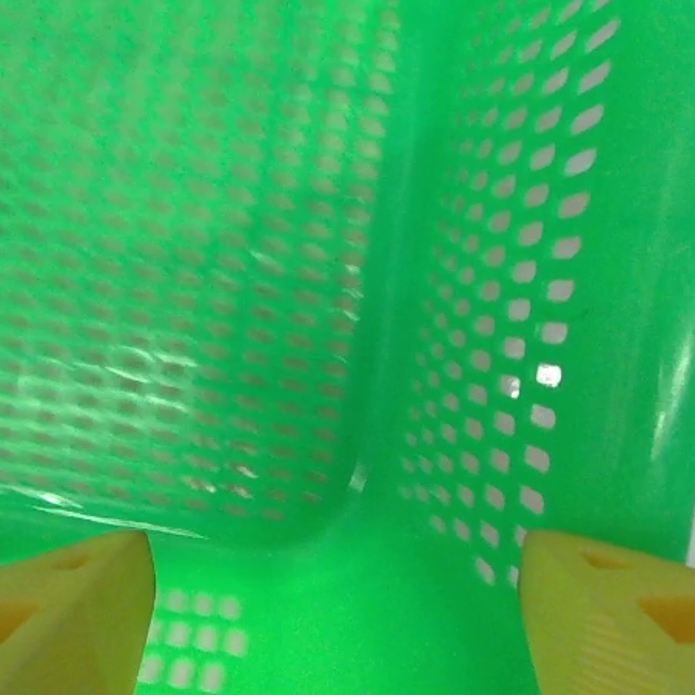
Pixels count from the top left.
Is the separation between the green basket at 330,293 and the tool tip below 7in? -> yes
